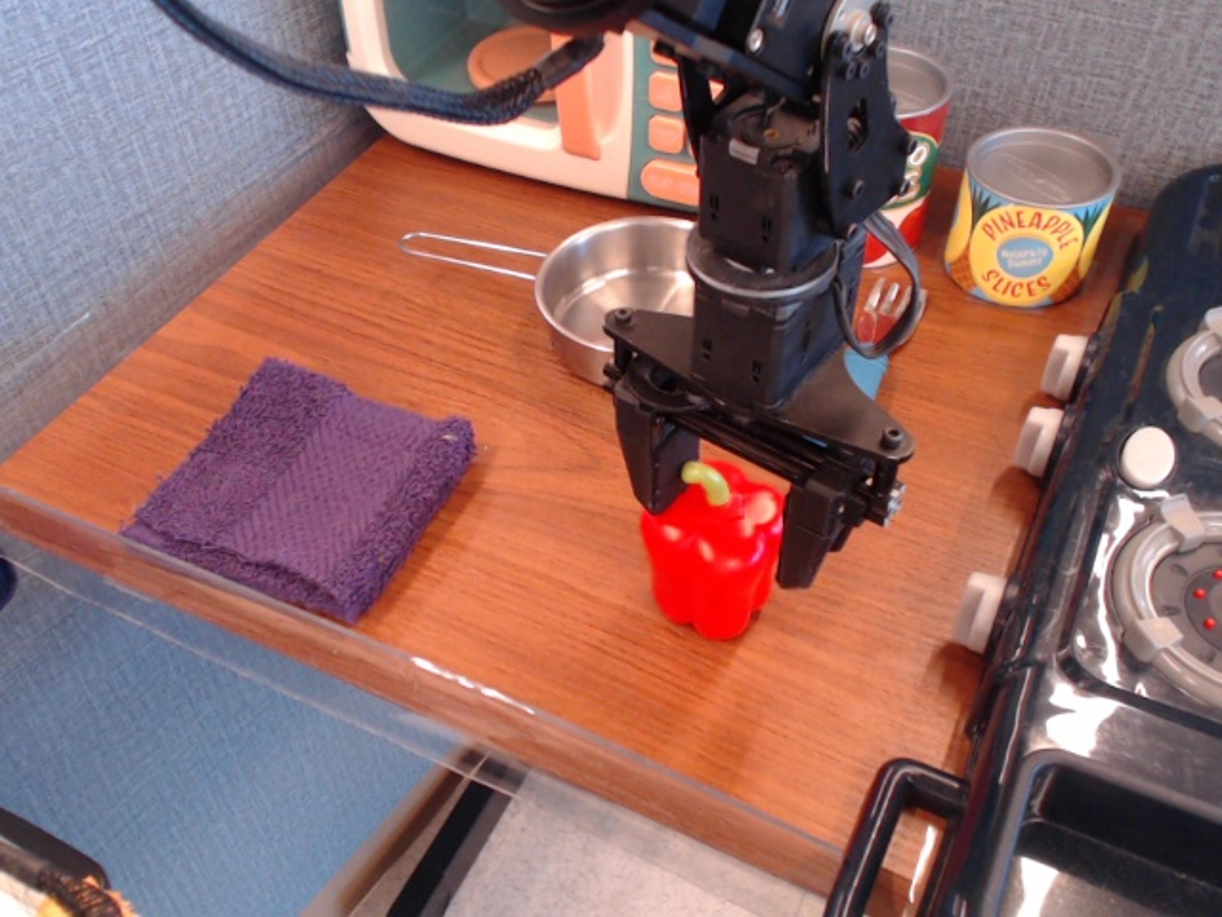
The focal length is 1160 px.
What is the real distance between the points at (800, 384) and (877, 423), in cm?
2.5
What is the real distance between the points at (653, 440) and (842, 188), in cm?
11.2
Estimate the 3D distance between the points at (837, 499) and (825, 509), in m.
0.005
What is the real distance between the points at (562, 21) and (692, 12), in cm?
3.2
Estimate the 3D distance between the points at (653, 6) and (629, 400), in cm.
17.0
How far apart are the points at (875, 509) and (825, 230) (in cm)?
8.3
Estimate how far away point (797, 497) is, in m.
0.33
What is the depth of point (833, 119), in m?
0.26
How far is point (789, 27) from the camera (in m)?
0.23
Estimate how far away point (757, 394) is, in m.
0.32
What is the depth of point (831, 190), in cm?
27.1
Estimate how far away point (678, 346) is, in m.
0.34
